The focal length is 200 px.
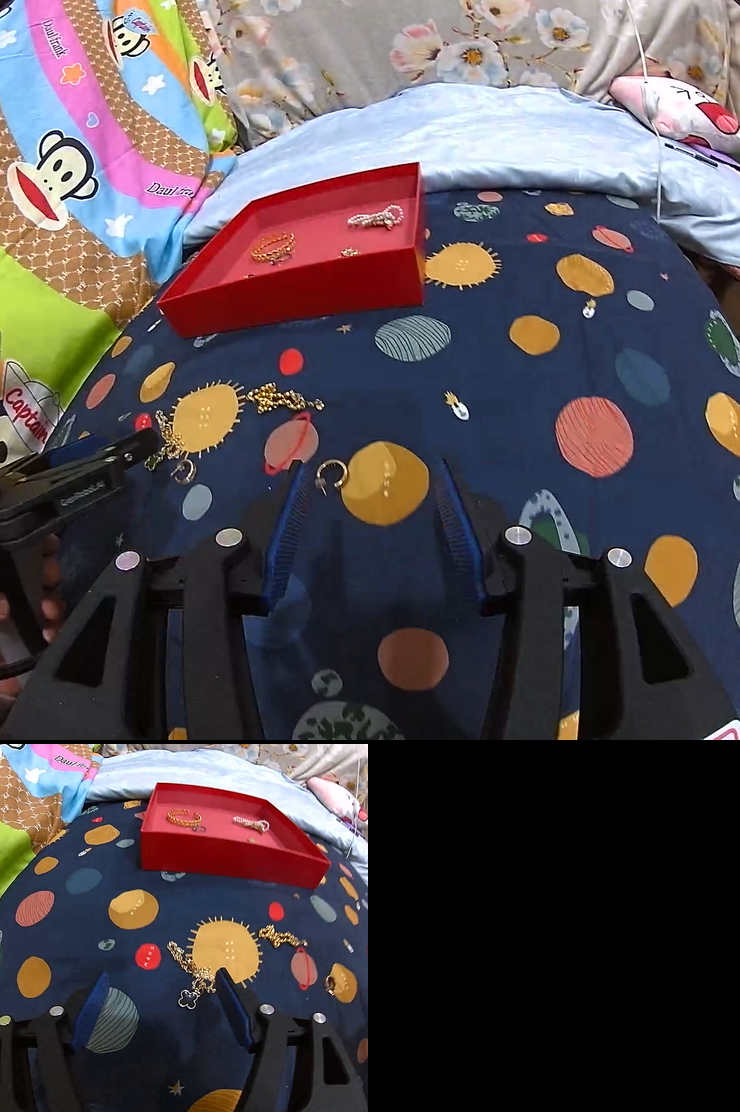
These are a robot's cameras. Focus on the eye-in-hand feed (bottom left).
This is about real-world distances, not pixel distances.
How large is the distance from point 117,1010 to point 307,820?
0.558 metres

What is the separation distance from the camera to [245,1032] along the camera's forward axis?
0.071m

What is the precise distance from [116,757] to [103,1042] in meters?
0.984

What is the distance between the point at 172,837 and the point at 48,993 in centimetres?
17.4

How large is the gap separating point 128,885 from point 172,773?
0.456m

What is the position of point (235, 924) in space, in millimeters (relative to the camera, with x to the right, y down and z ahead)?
(48, -3, 177)

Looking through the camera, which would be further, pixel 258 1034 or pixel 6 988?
pixel 6 988

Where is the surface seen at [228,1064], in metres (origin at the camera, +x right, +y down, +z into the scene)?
(0.033, 0.093, 0.108)

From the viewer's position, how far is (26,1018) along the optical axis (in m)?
0.098

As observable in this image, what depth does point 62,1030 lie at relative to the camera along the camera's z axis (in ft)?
0.192

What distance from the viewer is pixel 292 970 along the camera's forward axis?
0.516 ft

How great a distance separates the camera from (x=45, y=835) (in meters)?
0.231

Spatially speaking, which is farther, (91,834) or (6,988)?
(91,834)

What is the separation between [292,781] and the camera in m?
0.795

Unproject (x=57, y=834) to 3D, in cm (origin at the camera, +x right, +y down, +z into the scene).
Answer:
(-21.0, -15.9, 25.1)

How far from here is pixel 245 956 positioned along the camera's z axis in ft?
0.524

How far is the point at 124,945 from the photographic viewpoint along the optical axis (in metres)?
0.149

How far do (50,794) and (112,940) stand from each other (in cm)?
34.1

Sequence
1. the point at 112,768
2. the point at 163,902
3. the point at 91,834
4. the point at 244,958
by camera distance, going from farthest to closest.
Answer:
the point at 112,768
the point at 91,834
the point at 163,902
the point at 244,958

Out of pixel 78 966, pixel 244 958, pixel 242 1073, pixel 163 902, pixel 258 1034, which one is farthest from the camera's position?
pixel 163 902

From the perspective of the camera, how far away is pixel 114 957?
14.2 centimetres

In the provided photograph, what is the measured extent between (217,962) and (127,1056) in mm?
98

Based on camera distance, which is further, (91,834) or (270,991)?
(91,834)
